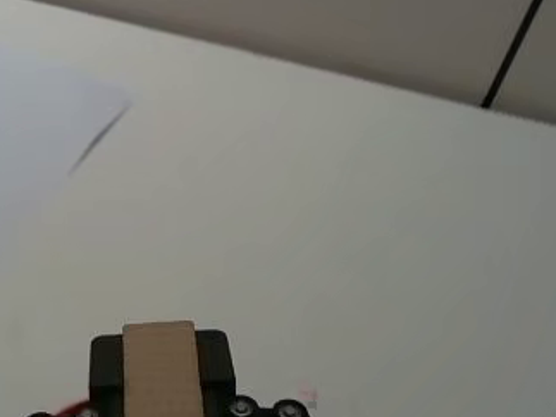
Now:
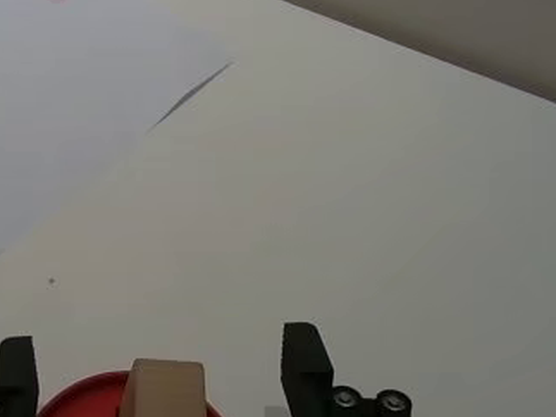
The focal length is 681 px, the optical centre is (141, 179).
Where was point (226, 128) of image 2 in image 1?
[138, 164]
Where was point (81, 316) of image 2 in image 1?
[29, 365]
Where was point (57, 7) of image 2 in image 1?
out of view
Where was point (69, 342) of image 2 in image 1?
[21, 392]
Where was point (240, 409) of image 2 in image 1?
out of view
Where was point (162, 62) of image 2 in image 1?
[69, 112]
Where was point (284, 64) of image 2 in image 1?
[183, 95]
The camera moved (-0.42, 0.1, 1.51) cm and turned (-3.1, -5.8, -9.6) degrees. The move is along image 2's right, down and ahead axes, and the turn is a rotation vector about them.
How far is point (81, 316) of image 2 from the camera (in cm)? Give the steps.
Same point in image 1: (29, 365)
Lens distortion: small
Corrected for the turn = (29, 365) rotated by (3.1, 5.8, 9.6) degrees = (74, 309)
Shift in x = 74 − 81 = -7 px, too small to triangulate
Depth by eye ≈ 22.3 cm
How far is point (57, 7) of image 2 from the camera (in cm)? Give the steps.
Same point in image 1: out of view, so can't triangulate
Depth by eye ≈ 33.5 cm
